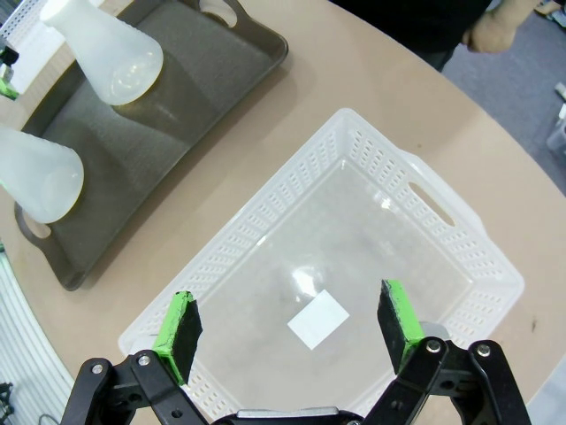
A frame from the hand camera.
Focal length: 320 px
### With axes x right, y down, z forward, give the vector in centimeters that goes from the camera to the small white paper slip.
(3.8, 9.2, 30.0)

